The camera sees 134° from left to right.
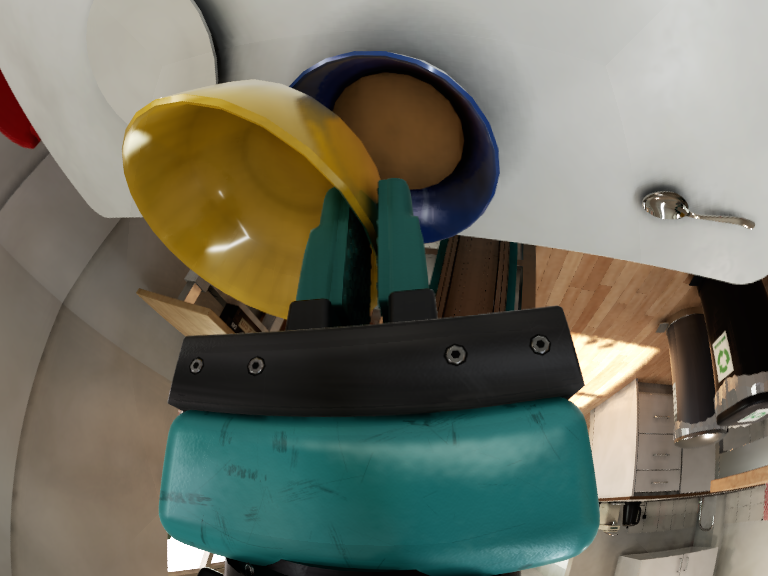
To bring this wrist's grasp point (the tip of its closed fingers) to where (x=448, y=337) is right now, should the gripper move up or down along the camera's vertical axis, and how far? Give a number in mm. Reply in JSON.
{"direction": "down", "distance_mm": 38}

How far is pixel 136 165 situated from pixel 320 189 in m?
0.102

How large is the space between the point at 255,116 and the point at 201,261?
134mm

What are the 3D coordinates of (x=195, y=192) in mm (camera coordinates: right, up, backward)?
(-113, 57, -169)

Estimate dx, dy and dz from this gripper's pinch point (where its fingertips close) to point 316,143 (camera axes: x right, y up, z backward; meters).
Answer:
(-0.016, 0.015, 0.039)

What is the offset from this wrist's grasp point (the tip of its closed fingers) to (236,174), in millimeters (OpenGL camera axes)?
(-85, 41, -47)

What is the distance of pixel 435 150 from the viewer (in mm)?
207

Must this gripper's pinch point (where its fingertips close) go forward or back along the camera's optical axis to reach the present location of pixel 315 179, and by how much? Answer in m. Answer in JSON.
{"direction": "forward", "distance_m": 0.042}

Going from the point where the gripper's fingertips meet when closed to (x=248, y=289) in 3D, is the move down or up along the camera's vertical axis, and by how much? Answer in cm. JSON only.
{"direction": "down", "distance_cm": 2.8}

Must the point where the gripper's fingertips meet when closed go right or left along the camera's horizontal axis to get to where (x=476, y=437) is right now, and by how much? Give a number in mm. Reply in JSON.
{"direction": "right", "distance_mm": 20}

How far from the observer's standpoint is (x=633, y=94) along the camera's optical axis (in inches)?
5.60

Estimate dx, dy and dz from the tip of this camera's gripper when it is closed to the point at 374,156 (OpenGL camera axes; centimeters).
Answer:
(-0.3, 6.9, -9.8)

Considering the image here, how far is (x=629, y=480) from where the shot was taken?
1.533m

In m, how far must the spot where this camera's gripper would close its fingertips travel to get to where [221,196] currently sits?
0.114

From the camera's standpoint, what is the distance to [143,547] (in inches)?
30.38

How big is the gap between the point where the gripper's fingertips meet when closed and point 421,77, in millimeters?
112

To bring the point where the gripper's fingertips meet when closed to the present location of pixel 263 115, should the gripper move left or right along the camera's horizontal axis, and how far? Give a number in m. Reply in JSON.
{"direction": "left", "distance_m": 0.030}

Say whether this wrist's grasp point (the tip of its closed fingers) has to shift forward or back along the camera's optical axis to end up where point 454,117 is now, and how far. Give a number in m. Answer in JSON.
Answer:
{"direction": "forward", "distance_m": 0.054}

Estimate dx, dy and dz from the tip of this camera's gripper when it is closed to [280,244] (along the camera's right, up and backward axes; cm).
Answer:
(-6.2, 0.0, -7.3)

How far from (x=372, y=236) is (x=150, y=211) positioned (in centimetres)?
13.5
